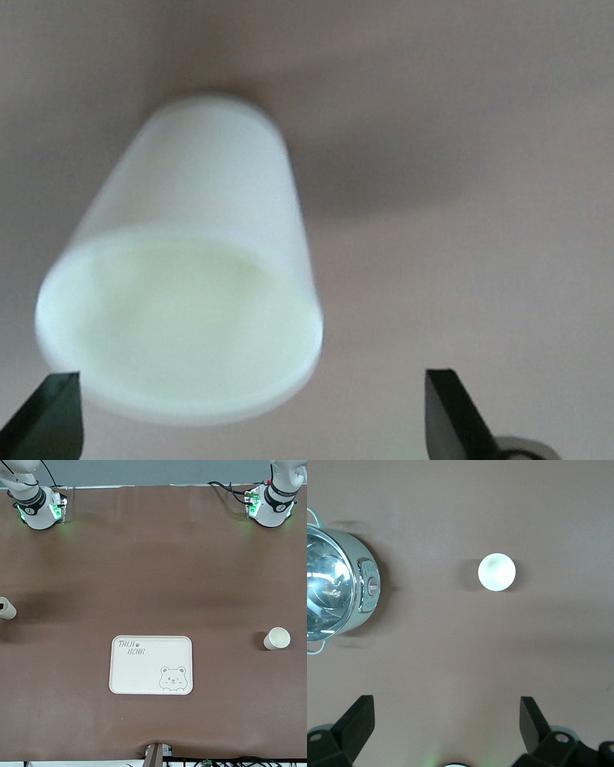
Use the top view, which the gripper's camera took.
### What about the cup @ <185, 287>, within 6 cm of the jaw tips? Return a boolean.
true

